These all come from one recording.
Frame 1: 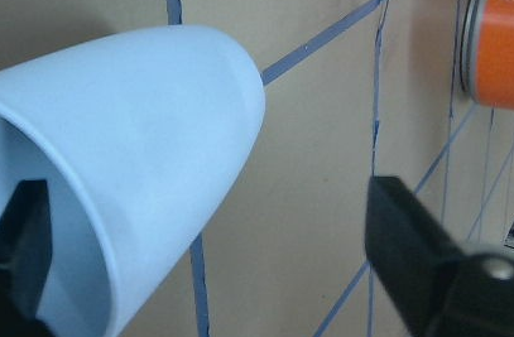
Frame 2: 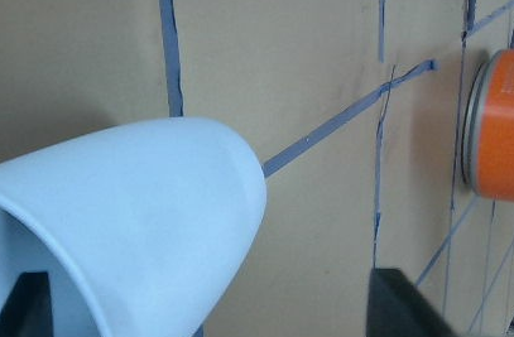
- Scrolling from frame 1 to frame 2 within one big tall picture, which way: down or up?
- up
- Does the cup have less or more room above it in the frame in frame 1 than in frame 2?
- less
